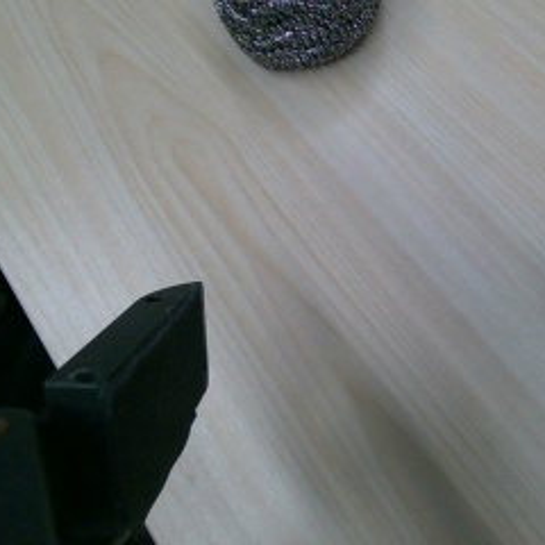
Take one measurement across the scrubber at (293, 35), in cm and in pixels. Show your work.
Physical span ≈ 4.6 cm
Opposite edges: (230, 35), (366, 35)
Span in the image = 366 − 230 = 136 px
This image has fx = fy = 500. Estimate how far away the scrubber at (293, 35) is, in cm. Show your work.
Distance = focal length × physical span / span in the image = 500 × 4.6 / 136 = 16.9 cm
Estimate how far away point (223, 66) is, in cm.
17.7
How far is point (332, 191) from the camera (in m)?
0.160
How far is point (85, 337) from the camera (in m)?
0.150
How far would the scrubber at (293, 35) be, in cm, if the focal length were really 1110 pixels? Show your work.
Distance = focal length × physical span / span in the image = 1110 × 4.6 / 136 = 37.5 cm
